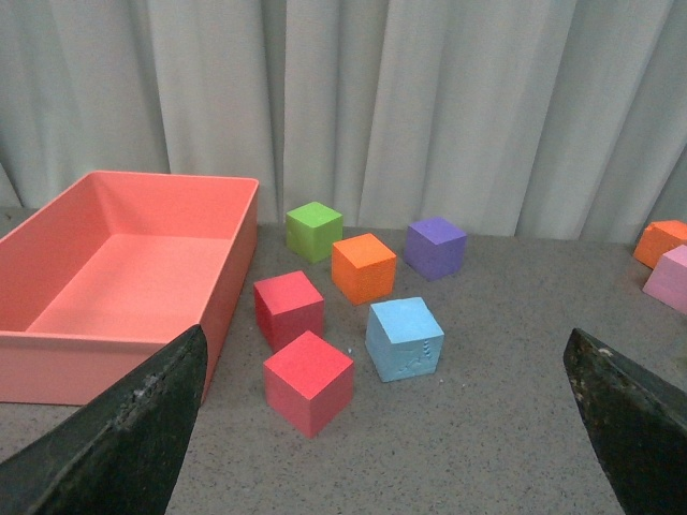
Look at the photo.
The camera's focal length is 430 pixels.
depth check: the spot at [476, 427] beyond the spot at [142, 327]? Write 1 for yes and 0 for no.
0
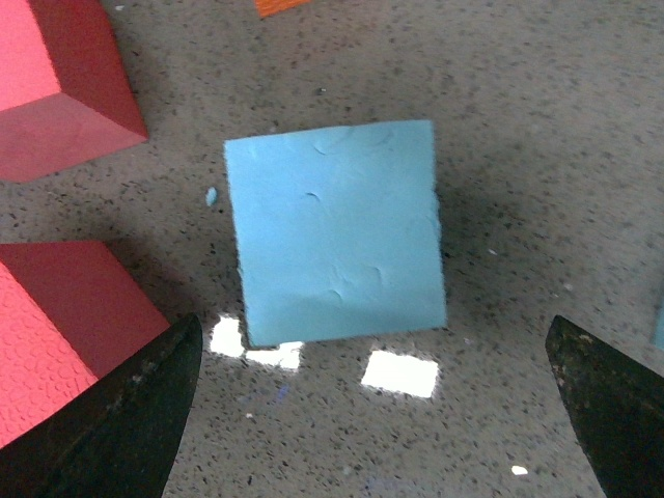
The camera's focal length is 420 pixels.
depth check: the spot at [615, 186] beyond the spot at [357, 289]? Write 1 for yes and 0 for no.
1
